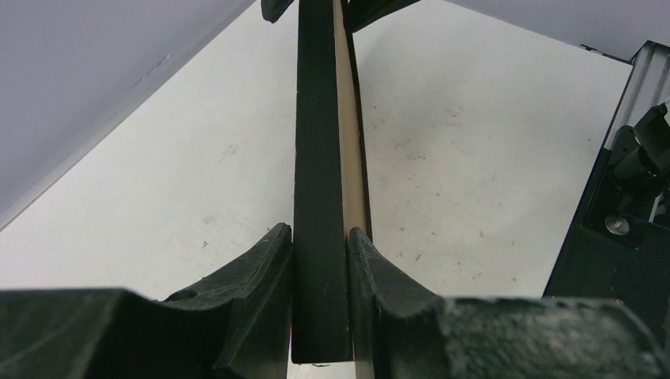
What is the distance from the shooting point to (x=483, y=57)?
62.0 centimetres

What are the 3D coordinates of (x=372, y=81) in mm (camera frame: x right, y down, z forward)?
(70, -200, 608)

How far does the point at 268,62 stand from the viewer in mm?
643

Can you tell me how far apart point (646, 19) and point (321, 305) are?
0.79 m

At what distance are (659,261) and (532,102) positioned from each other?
29.0 centimetres

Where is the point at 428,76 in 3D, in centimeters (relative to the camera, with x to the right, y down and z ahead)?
(17.0, -20.8, 60.6)

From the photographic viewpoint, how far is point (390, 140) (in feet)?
1.81

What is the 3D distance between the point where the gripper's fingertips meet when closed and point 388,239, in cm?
34.3

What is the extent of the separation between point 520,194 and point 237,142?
17.56 inches

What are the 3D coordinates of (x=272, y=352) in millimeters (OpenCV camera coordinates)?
(-16, 43, 92)

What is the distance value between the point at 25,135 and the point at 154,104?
0.19m

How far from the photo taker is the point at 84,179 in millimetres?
549

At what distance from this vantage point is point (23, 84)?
19.18 inches

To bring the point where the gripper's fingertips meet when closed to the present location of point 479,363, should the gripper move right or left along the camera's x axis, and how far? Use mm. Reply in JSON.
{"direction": "right", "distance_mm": 18}

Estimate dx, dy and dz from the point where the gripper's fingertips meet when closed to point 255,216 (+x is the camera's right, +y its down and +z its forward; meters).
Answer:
(-0.109, 0.017, 0.355)

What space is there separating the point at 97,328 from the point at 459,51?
0.71 meters

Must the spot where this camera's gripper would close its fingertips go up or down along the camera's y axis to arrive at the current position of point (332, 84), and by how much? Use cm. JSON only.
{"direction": "up", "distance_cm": 7.0}

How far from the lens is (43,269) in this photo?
48.5 centimetres

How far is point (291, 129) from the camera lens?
1.874 feet

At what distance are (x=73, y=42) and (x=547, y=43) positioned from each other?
2.629ft

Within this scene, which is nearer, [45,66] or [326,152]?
[326,152]

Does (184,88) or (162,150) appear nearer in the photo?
(162,150)

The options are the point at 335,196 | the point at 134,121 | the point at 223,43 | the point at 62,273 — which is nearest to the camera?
the point at 335,196

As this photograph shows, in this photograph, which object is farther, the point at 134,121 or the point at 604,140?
the point at 134,121

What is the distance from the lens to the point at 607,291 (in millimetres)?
429

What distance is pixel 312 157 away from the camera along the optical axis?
144 millimetres

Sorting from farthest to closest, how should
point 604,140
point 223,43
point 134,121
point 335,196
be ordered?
point 223,43
point 134,121
point 604,140
point 335,196
